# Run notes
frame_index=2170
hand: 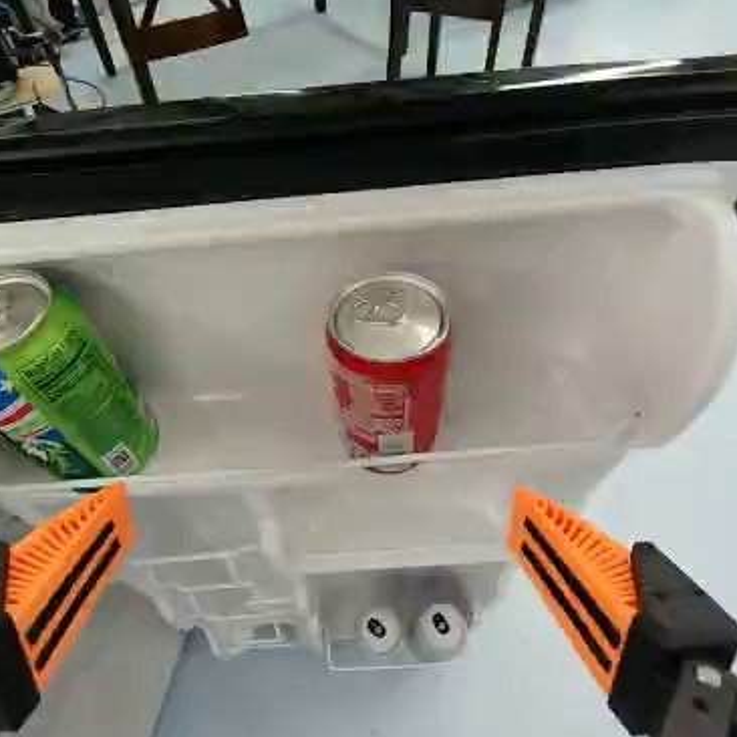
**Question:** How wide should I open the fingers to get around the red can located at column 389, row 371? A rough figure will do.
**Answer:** ~5 centimeters

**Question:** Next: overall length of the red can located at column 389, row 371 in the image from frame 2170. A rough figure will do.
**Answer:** ~9 centimeters

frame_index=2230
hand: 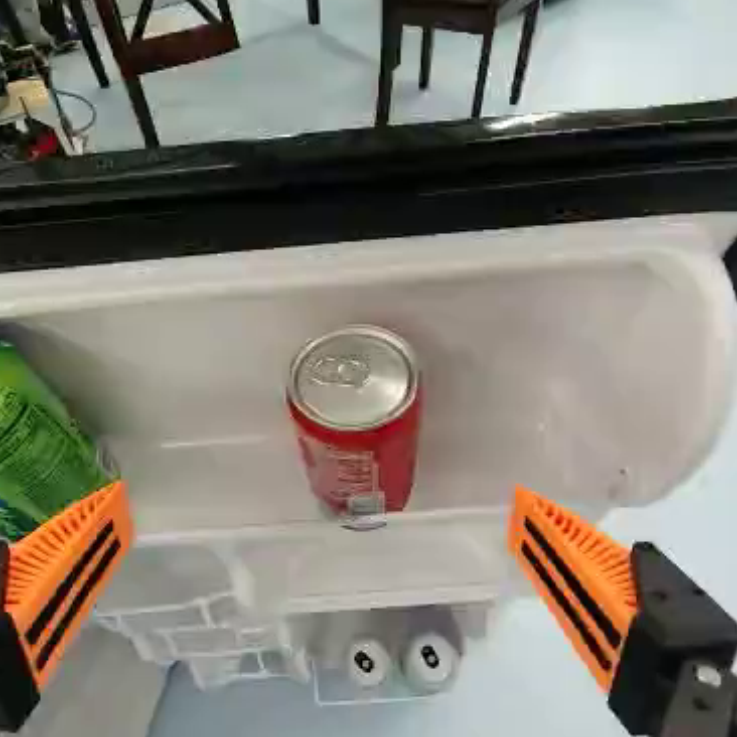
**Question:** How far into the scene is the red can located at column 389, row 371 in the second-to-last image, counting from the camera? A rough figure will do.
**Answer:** ~20 centimeters

